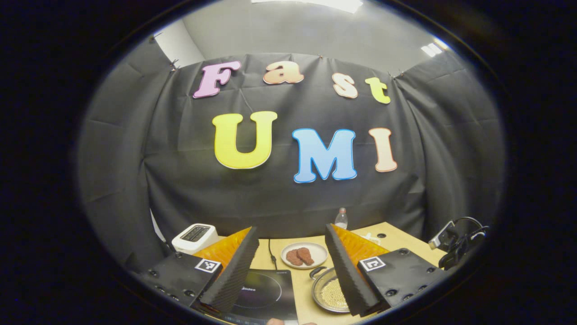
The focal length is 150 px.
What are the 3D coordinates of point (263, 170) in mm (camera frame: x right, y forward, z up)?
(-118, 678, -37)

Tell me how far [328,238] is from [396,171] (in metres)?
0.87

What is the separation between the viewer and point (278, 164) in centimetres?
68.5

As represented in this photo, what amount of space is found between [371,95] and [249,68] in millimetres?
841

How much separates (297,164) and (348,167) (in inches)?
10.55

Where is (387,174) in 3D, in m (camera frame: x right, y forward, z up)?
(0.594, 0.708, -0.071)

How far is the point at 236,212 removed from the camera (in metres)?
0.66

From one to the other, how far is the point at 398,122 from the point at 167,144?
151.5 centimetres

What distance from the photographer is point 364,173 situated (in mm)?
699

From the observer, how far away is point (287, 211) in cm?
68.1

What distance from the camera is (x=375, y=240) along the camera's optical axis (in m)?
0.52

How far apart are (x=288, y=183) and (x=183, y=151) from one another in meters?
0.60

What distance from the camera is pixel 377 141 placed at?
721 millimetres

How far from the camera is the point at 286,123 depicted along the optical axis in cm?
70.2

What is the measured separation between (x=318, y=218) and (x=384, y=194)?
1.400 feet

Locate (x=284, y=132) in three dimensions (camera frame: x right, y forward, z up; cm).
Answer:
(-1.6, 69.8, 17.7)

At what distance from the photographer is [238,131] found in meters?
0.68

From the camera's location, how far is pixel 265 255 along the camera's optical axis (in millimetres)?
529
